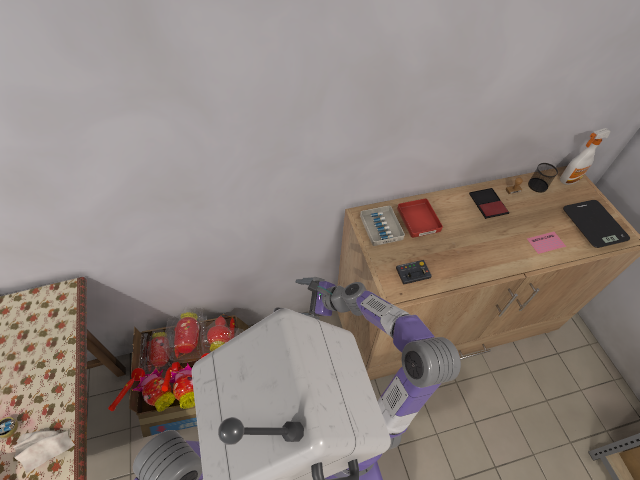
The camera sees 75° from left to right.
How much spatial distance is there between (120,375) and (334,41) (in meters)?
1.888

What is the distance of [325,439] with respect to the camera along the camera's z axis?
38.7cm

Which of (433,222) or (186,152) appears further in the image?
(433,222)

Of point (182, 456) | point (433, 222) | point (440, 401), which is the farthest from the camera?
point (440, 401)

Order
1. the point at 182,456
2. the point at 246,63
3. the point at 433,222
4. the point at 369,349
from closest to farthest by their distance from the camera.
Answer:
the point at 182,456, the point at 246,63, the point at 433,222, the point at 369,349

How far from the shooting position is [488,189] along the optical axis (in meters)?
1.798

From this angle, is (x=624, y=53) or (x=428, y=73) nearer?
(x=428, y=73)

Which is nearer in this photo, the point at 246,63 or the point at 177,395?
the point at 246,63

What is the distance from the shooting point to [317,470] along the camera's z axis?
0.404 metres

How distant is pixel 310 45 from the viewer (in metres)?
1.129

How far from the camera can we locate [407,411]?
3.111ft

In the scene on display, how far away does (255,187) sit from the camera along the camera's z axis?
1493mm

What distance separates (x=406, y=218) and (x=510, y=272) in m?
0.435

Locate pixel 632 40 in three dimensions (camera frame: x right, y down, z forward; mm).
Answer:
(1056, -674, 1418)

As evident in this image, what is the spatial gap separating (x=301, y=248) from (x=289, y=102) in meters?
0.760

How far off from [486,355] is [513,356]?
0.144 metres

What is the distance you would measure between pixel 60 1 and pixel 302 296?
1613 millimetres

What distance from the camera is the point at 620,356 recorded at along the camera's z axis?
85.38 inches

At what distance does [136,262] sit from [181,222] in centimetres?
28.3

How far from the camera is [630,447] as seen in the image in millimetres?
1713

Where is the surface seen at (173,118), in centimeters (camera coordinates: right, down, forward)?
(-41.6, -34.5, 119.2)

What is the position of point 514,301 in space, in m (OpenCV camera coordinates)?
(0.795, 0.251, 1.715)

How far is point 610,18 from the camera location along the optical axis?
1.322m
